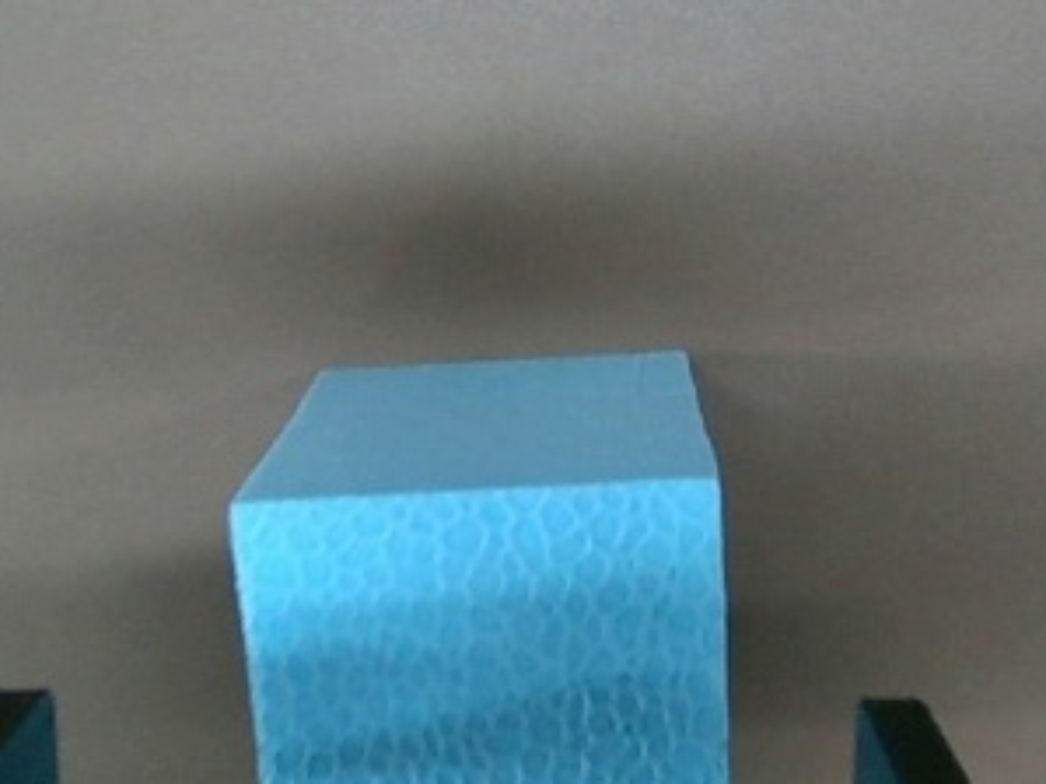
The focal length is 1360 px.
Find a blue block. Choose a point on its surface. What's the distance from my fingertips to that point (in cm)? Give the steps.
Where the fingertips would meet: pixel (461, 724), depth ~ 16.4 cm
Blue block: pixel (477, 547), depth ~ 15.1 cm
Ahead = object depth - fingertip depth = 15.1 - 16.4 = -1.3 cm
Right of the fingertips ~ 0.3 cm
Down from the fingertips ~ -2.5 cm
Distance = sqrt(ahead**2 + right**2 + down**2) = sqrt((-1.3)**2 + 0.3**2 + (-2.5)**2) = 2.8 cm
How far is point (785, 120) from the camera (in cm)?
20.3
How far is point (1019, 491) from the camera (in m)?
0.213
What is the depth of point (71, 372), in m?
0.211
